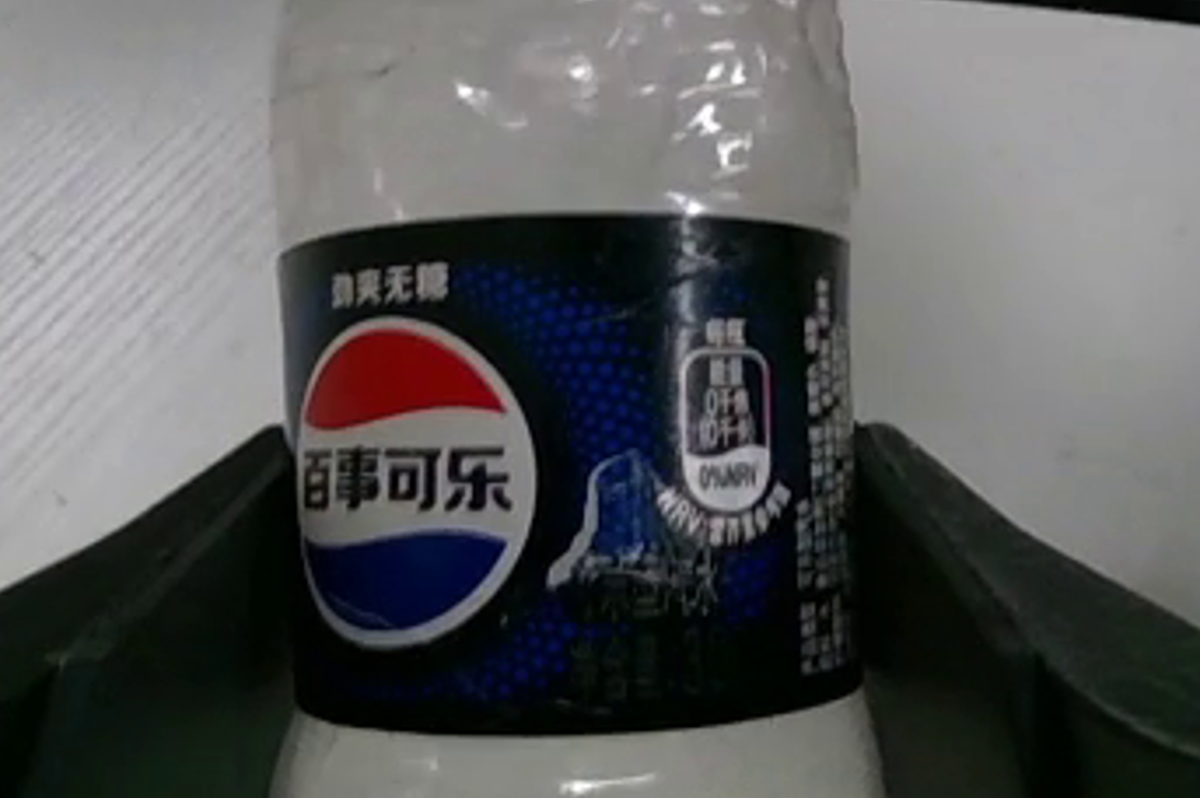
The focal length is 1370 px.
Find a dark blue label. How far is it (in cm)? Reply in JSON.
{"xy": [575, 421], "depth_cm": 10.5}
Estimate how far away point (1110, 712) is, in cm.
7.1
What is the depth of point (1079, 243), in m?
0.462
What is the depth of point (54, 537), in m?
0.311
